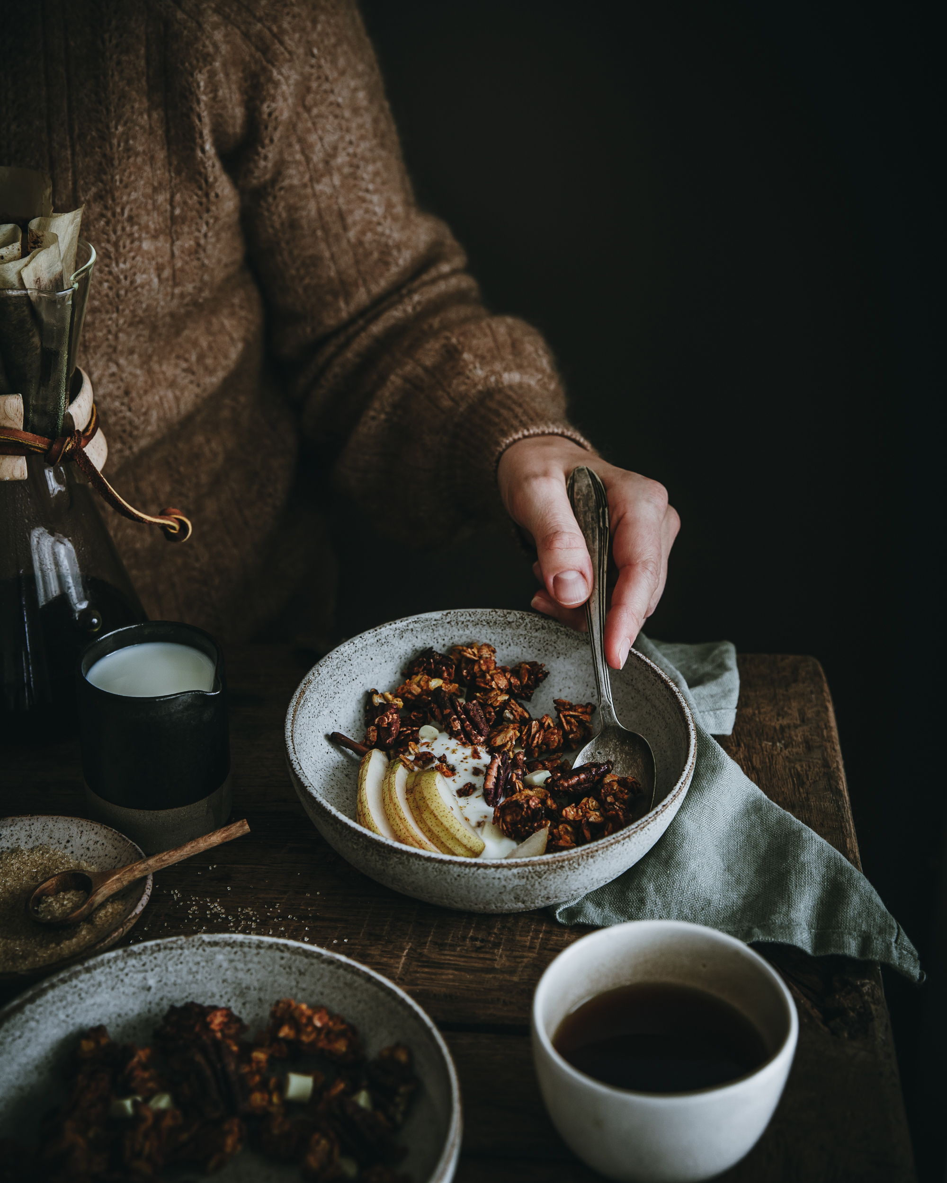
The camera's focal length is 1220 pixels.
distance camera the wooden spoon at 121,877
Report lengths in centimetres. ~48.1 centimetres
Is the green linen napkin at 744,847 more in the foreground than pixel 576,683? yes
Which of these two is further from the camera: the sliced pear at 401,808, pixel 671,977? the sliced pear at 401,808
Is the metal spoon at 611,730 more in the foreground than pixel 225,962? no
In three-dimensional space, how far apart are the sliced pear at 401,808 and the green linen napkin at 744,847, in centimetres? ~14.8 centimetres
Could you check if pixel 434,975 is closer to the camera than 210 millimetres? no
